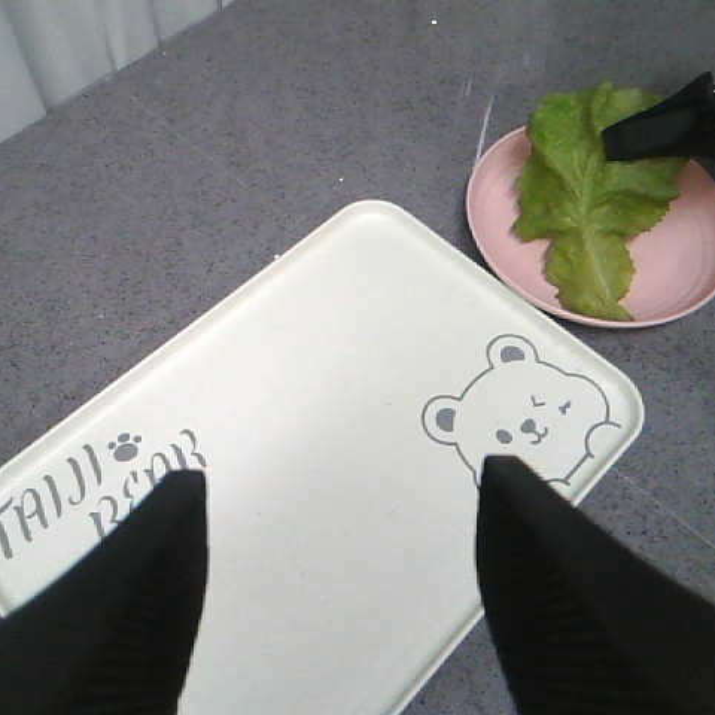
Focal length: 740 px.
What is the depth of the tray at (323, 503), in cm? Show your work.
True size ≈ 26.4 cm
Edge pixels: (150, 355), (468, 628)
Size in pixels = sqrt((468 - 150)^2 + (628 - 355)^2) = 419 px
Depth = focal length * true size / size in pixels = 740 * 26.4 / 419 = 46.6 cm
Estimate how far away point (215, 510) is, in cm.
45.5
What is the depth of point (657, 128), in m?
0.495
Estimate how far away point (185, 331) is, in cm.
51.0
